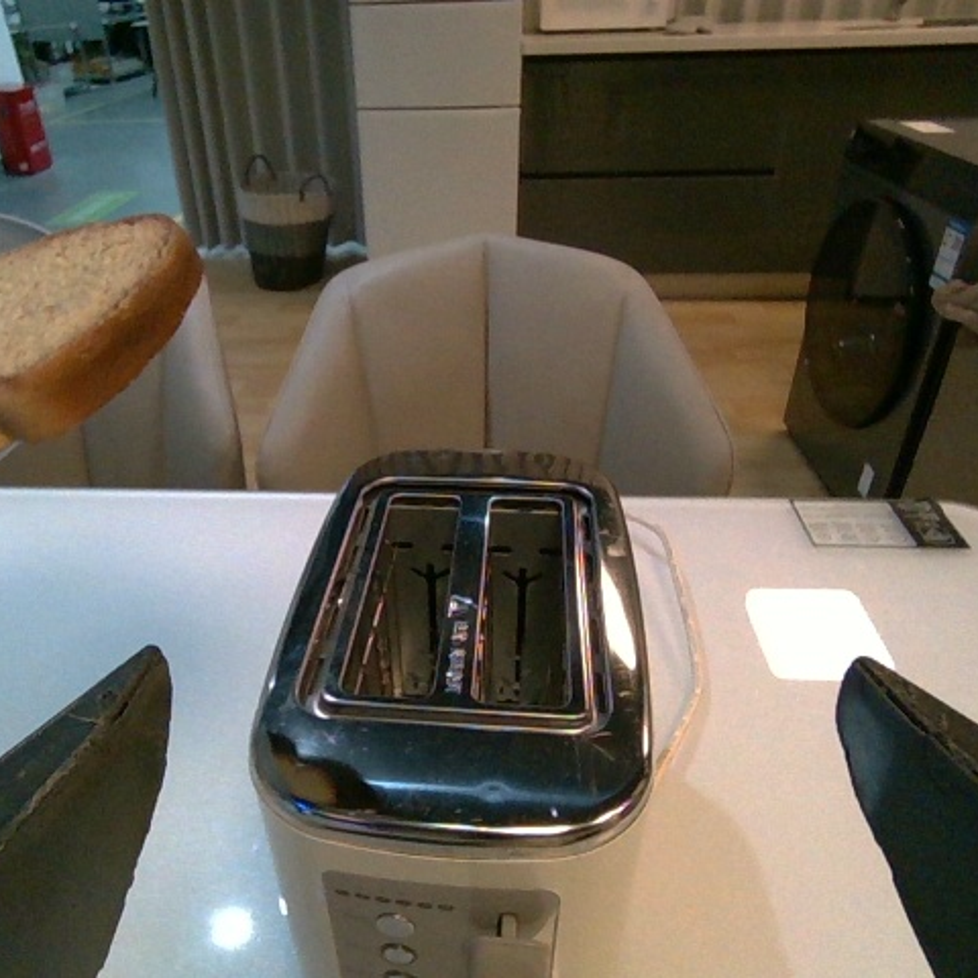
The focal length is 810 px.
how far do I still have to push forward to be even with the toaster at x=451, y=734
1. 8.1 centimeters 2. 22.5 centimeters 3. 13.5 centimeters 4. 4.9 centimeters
3.
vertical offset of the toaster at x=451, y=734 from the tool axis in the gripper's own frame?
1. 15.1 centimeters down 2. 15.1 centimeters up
1.
